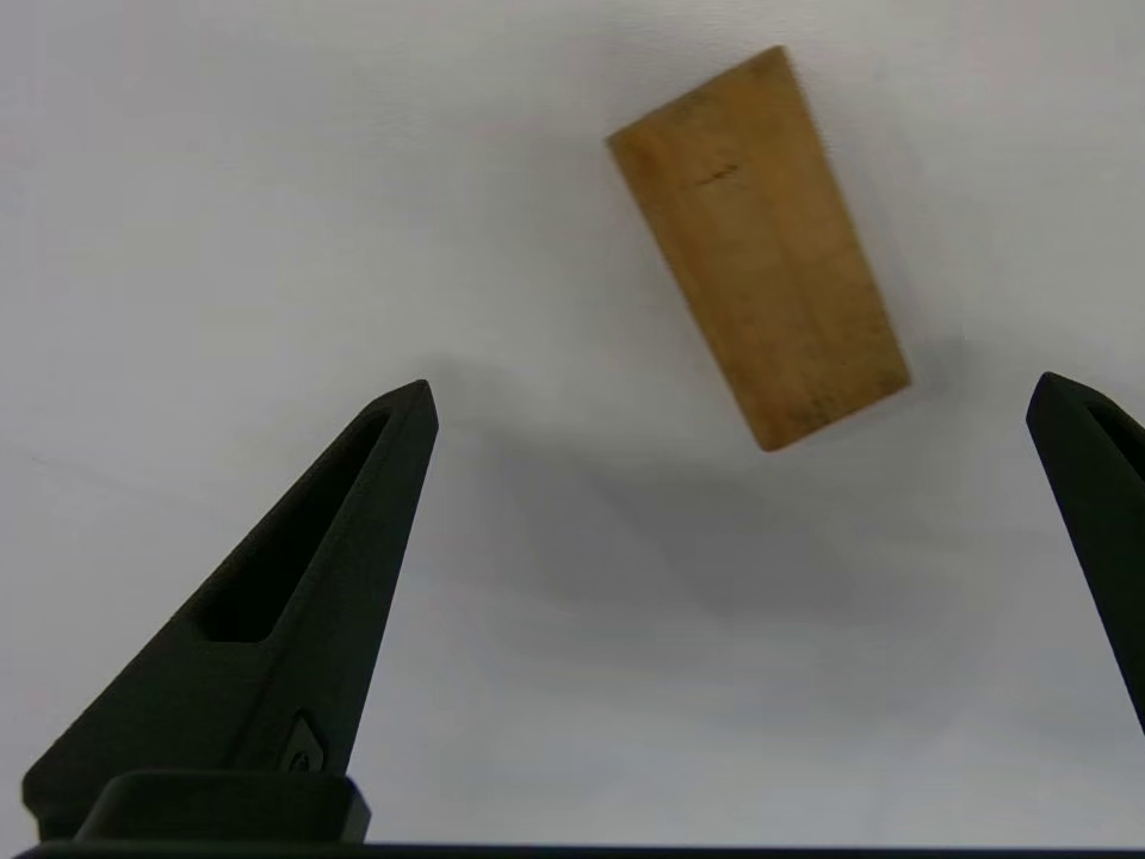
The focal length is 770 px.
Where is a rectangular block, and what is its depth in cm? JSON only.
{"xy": [718, 156], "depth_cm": 13.1}
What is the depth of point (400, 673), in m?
0.195
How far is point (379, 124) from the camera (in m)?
0.146
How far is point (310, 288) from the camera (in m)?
0.156
